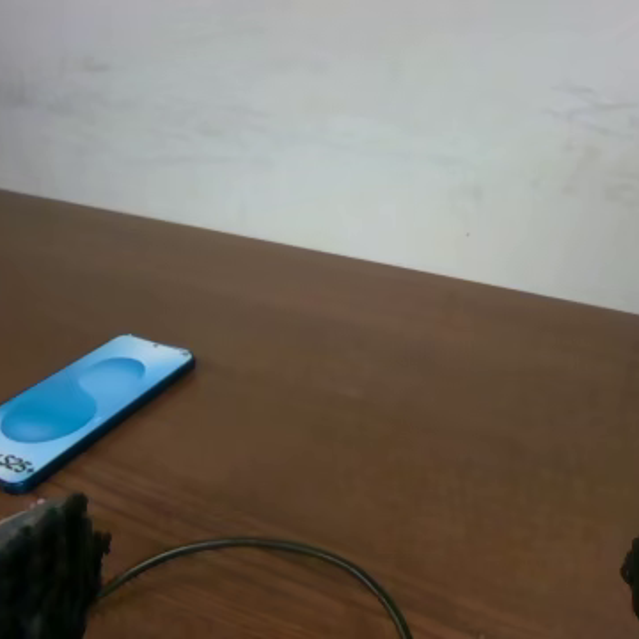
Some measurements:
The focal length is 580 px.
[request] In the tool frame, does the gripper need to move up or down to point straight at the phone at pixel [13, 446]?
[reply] You'd move down.
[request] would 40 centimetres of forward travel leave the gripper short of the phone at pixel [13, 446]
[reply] Nope.
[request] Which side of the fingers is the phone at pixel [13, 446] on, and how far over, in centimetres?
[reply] Approximately 21.5 centimetres left.
